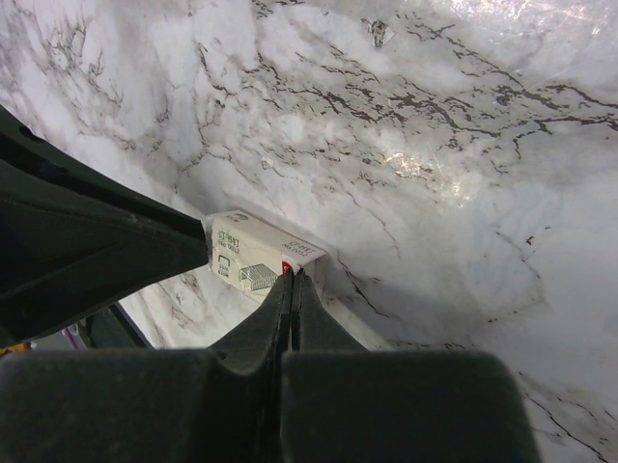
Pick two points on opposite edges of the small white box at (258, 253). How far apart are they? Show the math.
True size ≈ 3.2 cm
Edges: (241, 291), (272, 226)
Apparent size = √((272 − 241)² + (291 − 226)²) = 72 px
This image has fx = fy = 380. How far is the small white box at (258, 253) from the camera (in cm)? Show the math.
Distance from the camera = focal length × true size ÷ apparent size = 380 × 3.2 ÷ 72 = 16.9 cm
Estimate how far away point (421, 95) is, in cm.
10.8
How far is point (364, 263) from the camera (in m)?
0.139
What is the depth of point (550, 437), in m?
0.109
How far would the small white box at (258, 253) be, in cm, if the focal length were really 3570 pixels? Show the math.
Distance from the camera = focal length × true size ÷ apparent size = 3570 × 3.2 ÷ 72 = 158.7 cm
